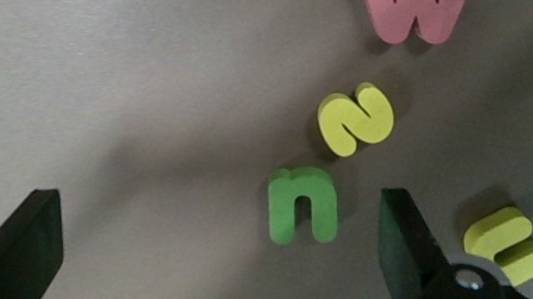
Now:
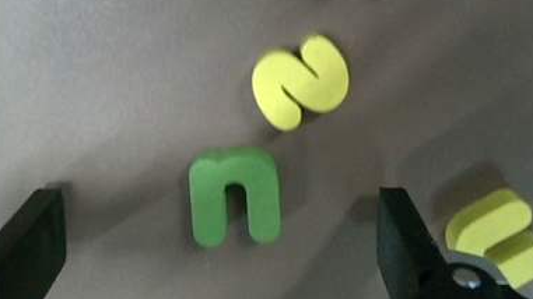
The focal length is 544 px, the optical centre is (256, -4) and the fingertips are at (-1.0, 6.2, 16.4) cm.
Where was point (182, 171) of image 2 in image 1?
[262, 185]
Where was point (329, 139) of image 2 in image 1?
[376, 163]
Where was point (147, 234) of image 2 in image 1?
[234, 233]
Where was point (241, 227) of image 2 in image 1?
[306, 230]
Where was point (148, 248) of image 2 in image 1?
[236, 243]
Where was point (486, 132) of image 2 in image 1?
[497, 161]
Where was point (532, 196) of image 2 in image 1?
out of view
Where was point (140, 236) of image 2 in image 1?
[229, 234]
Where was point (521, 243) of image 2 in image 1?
[522, 250]
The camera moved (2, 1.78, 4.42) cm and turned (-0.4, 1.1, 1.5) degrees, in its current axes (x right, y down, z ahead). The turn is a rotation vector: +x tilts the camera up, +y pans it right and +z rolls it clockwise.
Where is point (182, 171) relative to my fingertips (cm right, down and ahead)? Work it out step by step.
In image 1: (262, 185)
Lens distortion: small
Corrected for the turn = (262, 185) rotated by (0.4, -1.1, -1.5) degrees = (256, 181)
Disparity in x = 256 - 182 = 74 px
Pixels from centre = 256 - 256 = 0 px
Depth = (focal length * move right - pixels from centre * move ahead) / disparity = (544 * 2 - 0 * 4.42) / 74 = (1088 - 0) / 74 = 1088 / 74 = 14.7 cm
Right of the camera = (x - centre x) * depth / focal length = (182 - 256) * 14.7 / 544 = -2.0 cm
Down from the camera = (y - centre y) * depth / focal length = (171 - (-4)) * 14.7 / 544 = 4.7 cm
Offset = (right, down, depth) - fingertips = (-2.0, 4.7, 14.7) - (-1.0, 6.2, 16.4) = (-1.0, -1.5, -1.7) cm
Between the fingers? maybe
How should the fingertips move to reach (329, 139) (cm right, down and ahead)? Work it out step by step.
In image 1: (376, 163)
Lens distortion: small
Corrected for the turn = (376, 163) rotated by (0.4, -1.1, -1.5) degrees = (369, 155)
Disparity in x = 369 - 329 = 40 px
Pixels from centre = 369 - 256 = 113 px
Depth = (focal length * move right - pixels from centre * move ahead) / disparity = (544 * 2 - 113 * 4.42) / 40 = (1088 - 499.46) / 40 = 588.54 / 40 = 14.7 cm
Right of the camera = (x - centre x) * depth / focal length = (329 - 256) * 14.7 / 544 = 2.0 cm
Down from the camera = (y - centre y) * depth / focal length = (139 - (-4)) * 14.7 / 544 = 3.9 cm
Offset = (right, down, depth) - fingertips = (2.0, 3.9, 14.7) - (-1.0, 6.2, 16.4) = (3.0, -2.3, -1.7) cm
Between the fingers? no
